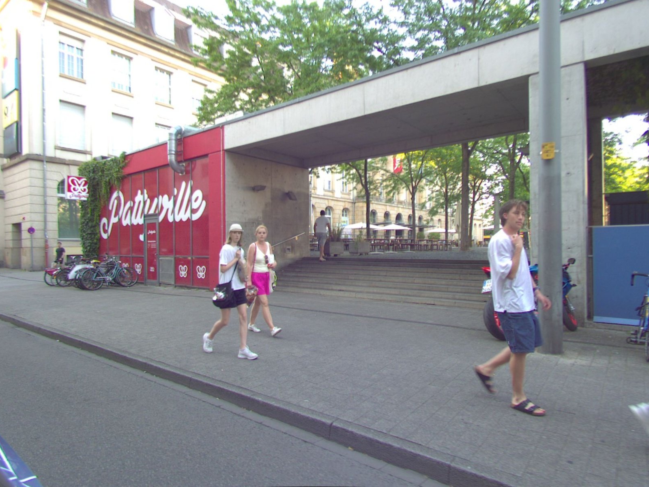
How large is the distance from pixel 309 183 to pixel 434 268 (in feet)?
20.1

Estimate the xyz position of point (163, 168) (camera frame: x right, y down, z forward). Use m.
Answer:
(-5.80, -2.61, 14.40)

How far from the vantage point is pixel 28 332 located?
24.9 ft

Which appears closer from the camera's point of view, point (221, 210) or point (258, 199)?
point (221, 210)

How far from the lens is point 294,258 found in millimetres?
14574

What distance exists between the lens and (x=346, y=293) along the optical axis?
1039 centimetres

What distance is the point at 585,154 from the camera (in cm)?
655

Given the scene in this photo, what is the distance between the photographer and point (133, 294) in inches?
485

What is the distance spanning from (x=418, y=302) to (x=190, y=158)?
8616 mm

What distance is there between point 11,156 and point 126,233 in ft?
59.5

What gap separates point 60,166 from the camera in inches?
1051

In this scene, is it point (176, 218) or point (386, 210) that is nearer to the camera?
point (176, 218)

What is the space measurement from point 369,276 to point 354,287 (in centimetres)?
106

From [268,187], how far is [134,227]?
605cm

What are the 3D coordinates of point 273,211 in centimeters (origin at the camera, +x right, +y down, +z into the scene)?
(-175, -107, 1375)

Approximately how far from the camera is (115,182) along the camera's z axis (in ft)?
53.7

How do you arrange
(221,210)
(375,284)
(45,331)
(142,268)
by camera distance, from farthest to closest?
(142,268) > (221,210) > (375,284) > (45,331)

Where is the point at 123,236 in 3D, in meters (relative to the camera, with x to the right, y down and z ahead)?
(-8.15, -0.28, 16.26)

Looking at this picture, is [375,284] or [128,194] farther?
[128,194]

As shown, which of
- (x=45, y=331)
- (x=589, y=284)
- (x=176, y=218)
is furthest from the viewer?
(x=176, y=218)

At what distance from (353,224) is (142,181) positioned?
40046 millimetres

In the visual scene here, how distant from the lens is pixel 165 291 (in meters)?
13.2

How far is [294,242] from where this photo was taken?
14562 mm
